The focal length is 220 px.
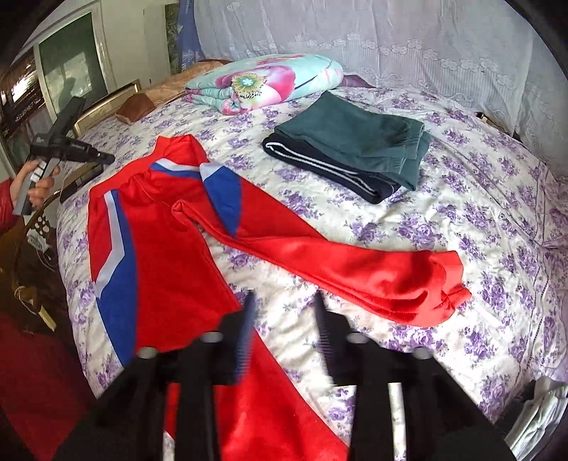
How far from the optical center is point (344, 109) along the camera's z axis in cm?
36.9

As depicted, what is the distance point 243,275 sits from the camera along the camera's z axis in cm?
24.3

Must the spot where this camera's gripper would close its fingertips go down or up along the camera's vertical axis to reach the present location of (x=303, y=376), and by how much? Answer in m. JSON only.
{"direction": "down", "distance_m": 0.091}

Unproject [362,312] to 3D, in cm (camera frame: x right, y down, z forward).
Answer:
(8.1, 7.5, 21.3)

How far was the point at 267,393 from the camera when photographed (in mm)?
164

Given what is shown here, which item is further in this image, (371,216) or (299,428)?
(371,216)

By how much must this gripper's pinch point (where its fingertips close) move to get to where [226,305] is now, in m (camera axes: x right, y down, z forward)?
(-0.062, 0.029, 0.085)

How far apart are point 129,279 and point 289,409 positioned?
242mm

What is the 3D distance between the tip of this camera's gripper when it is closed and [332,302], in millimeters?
108

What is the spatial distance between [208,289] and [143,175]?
0.288 m

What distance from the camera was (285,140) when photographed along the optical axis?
1.178 feet

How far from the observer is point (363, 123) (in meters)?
0.330

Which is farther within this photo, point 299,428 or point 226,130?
point 226,130

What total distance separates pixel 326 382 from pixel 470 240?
30.5 cm

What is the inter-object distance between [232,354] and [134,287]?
22.8 centimetres

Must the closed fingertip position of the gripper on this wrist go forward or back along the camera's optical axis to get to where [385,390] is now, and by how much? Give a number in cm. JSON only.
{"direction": "back", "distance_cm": 8.1}

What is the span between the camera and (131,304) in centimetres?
20.9

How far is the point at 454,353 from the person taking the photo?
16.7 cm

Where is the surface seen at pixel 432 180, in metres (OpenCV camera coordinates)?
(0.281, -0.117, 0.339)

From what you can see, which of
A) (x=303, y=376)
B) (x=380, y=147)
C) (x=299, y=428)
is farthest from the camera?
(x=380, y=147)

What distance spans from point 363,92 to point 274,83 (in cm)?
29.1

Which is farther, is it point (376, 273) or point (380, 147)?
point (380, 147)

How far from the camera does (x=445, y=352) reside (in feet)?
0.558

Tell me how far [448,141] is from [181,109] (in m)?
0.813

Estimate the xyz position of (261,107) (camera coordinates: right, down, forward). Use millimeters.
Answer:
(-63, -354, 498)

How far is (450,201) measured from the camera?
306mm

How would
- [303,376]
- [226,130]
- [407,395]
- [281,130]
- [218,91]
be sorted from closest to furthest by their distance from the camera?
[407,395] → [303,376] → [281,130] → [226,130] → [218,91]
